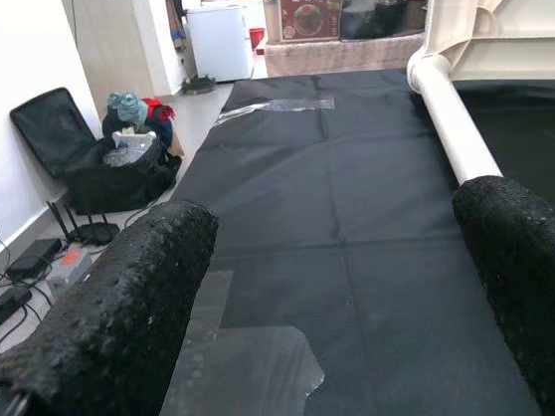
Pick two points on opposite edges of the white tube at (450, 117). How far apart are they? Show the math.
Physical size ≈ 3.3 cm
Opposite edges: (434, 125), (467, 110)
Apparent size = √((467 − 434)² + (125 − 110)²) = 36 px
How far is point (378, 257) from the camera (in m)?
0.262
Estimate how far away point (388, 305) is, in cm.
22.5
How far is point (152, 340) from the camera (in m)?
0.066
